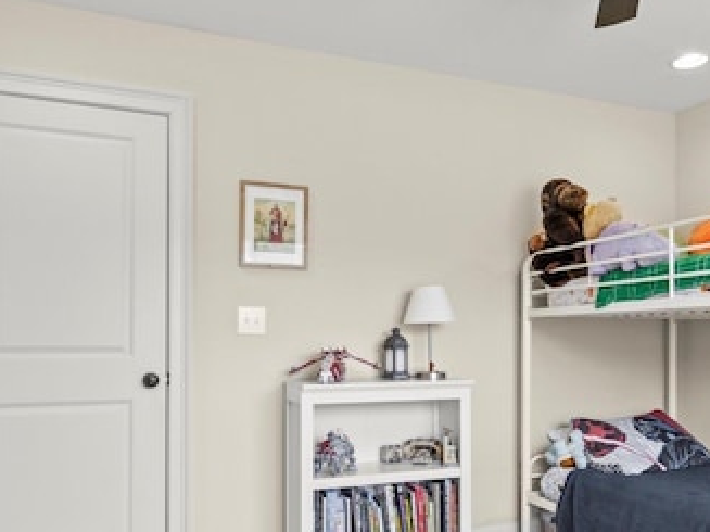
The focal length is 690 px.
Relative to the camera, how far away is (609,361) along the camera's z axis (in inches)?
144

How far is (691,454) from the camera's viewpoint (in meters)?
3.17

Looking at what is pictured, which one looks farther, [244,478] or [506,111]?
[506,111]

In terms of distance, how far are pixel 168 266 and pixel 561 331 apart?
6.55 feet

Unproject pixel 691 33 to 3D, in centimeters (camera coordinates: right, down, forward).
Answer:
(142, -97, 294)

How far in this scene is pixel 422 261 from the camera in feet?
10.9

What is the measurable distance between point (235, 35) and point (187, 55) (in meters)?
0.22

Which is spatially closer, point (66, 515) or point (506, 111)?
point (66, 515)

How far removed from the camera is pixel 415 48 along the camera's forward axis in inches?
125

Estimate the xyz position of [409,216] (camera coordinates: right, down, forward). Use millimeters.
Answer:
(265, -229, 3332)

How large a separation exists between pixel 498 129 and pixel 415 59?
0.57 meters

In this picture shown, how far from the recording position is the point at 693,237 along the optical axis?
3.05 m

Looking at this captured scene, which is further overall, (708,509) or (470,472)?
(470,472)

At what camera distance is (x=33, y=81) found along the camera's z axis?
281 cm

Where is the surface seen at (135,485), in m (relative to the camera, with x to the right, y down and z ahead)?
(-0.89, 0.90, 2.79)

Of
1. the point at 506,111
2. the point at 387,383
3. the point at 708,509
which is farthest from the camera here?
the point at 506,111

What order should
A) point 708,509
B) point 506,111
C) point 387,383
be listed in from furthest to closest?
point 506,111
point 387,383
point 708,509

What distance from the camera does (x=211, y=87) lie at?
3.06 meters

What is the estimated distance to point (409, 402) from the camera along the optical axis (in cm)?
318

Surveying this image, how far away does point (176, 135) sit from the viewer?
9.76 ft

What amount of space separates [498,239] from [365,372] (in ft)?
3.22

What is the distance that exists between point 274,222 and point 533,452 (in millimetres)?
1739

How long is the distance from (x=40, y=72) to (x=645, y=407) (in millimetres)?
3325
